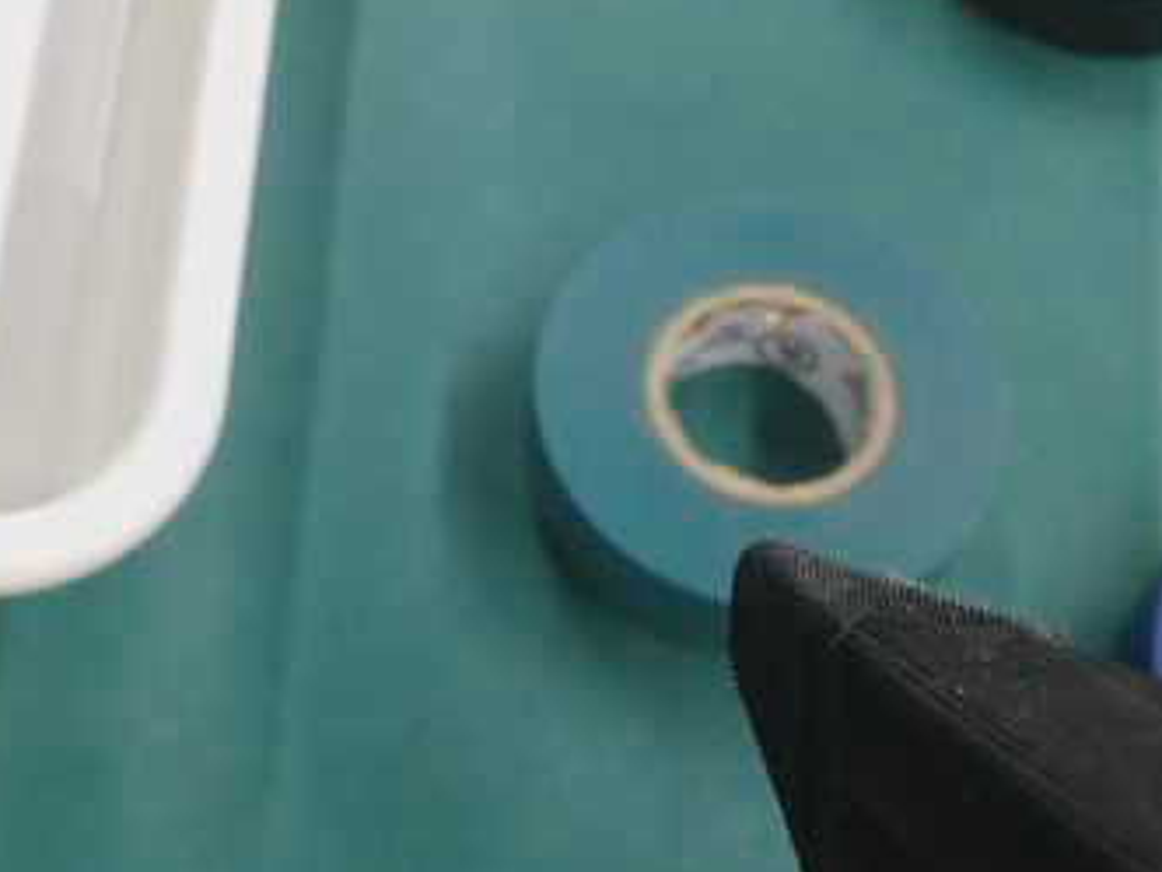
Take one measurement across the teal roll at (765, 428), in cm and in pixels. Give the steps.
True span ≈ 7.0 cm
Opposite edges: (537, 428), (1006, 428)
Span in pixels = 1006 − 537 = 469 px
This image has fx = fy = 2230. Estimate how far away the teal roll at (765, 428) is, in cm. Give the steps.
Distance from the camera = focal length × true span / span in pixels = 2230 × 7.0 / 469 = 33.3 cm
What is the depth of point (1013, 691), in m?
0.12
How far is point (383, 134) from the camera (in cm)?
36.9
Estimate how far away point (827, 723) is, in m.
0.14
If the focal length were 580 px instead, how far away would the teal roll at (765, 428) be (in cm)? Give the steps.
Distance from the camera = focal length × true span / span in pixels = 580 × 7.0 / 469 = 8.7 cm
